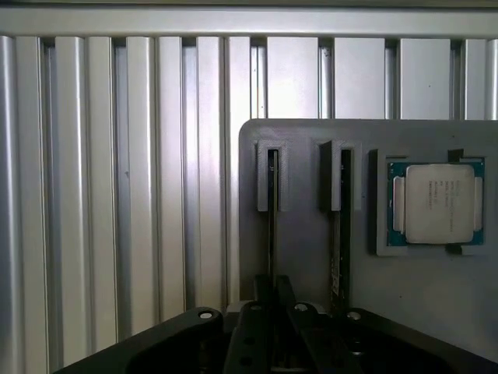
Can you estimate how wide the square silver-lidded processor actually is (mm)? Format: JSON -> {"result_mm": 38}
